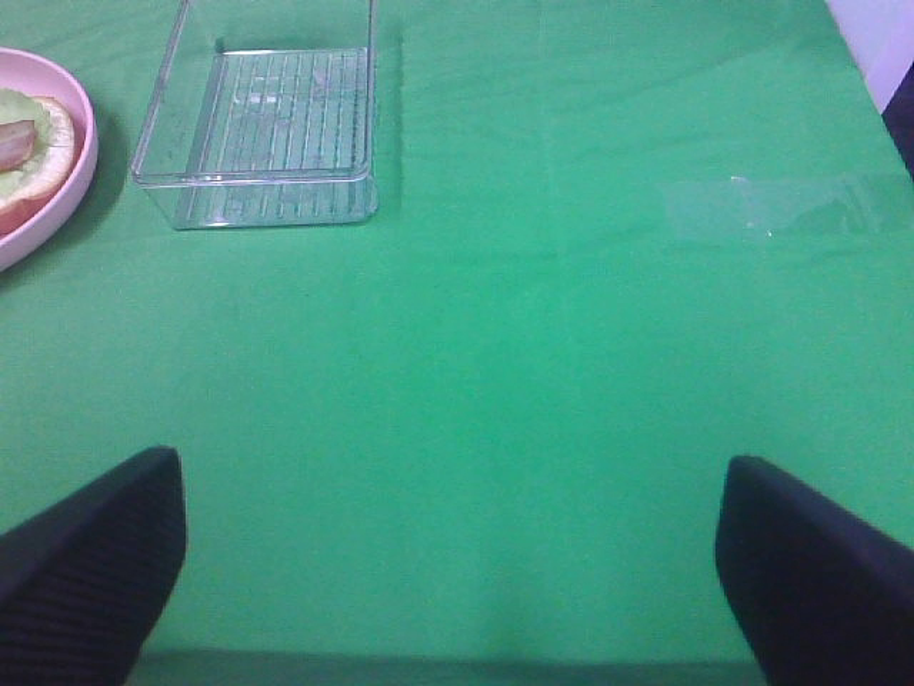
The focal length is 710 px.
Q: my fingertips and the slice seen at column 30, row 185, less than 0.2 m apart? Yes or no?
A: No.
